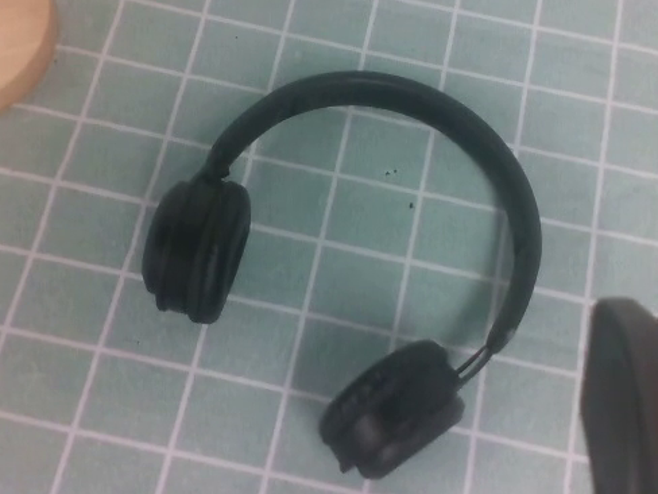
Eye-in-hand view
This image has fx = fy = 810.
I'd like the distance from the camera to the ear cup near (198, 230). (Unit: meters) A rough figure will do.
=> ~0.38 m
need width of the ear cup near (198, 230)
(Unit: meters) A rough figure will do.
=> ~0.05 m
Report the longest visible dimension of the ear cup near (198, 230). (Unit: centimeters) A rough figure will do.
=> ~7 cm
